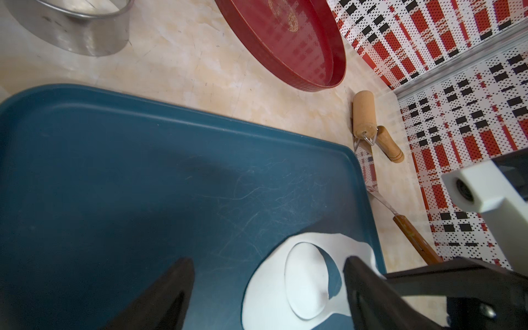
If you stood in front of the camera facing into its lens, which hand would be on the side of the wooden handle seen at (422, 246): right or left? left
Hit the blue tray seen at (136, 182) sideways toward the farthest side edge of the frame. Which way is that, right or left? right
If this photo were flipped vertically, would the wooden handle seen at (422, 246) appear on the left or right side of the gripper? right
